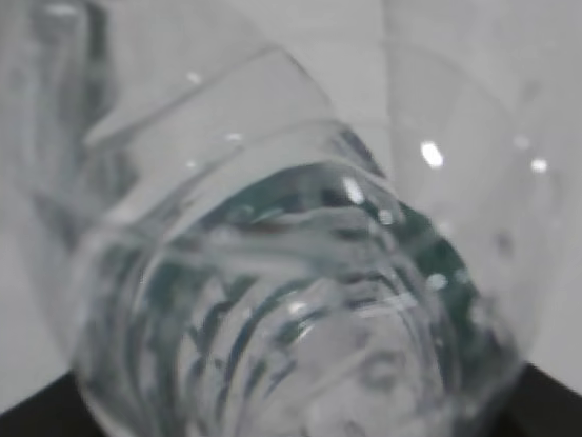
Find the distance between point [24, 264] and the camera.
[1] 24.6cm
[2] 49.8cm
1
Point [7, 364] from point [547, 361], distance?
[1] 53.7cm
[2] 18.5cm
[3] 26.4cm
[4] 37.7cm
4
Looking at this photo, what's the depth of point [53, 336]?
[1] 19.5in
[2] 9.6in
2
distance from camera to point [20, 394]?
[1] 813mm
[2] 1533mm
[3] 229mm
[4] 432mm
3
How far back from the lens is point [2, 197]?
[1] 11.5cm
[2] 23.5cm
2
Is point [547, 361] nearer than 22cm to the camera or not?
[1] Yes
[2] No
2
